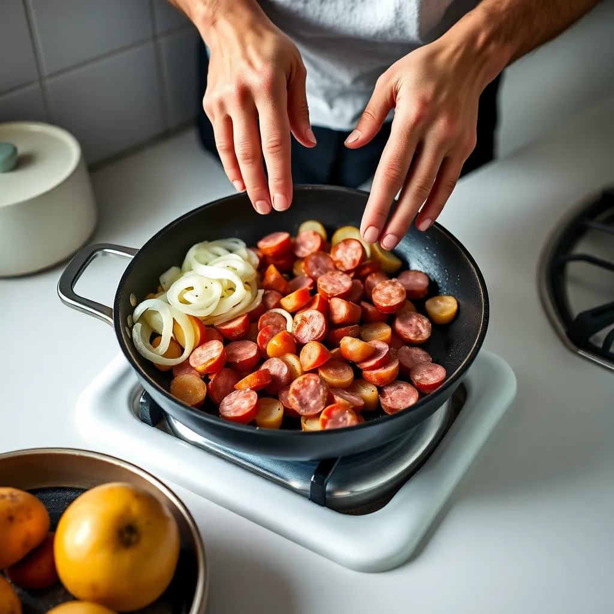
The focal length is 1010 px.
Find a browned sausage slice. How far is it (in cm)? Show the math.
Location: (397, 397)
Endpoints: (380, 403), (416, 390)
Size in pixels = √((416 − 380)² + (403 − 390)²) = 38 px
True size ≈ 2.8 cm
Depth = focal length × true size / size in pixels = 1010 × 2.8 / 38 = 74.4 cm
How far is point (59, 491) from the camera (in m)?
0.662
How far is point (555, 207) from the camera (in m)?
0.965
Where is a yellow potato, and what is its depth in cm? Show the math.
Location: (351, 235)
Endpoints: (334, 231), (372, 247)
Size in pixels = √((372 − 334)² + (247 − 231)²) = 41 px
True size ≈ 3.4 cm
Depth = focal length × true size / size in pixels = 1010 × 3.4 / 41 = 83.8 cm
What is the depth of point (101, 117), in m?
0.982
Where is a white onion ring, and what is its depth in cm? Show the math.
Location: (150, 351)
Endpoints: (132, 334), (186, 359)
Size in pixels = √((186 − 132)² + (359 − 334)²) = 60 px
True size ≈ 4.4 cm
Depth = focal length × true size / size in pixels = 1010 × 4.4 / 60 = 74.1 cm
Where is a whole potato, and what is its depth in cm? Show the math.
Location: (35, 567)
Endpoints: (18, 586), (54, 533)
Size in pixels = √((54 − 18)² + (586 − 533)²) = 64 px
True size ≈ 3.8 cm
Depth = focal length × true size / size in pixels = 1010 × 3.8 / 64 = 60.0 cm
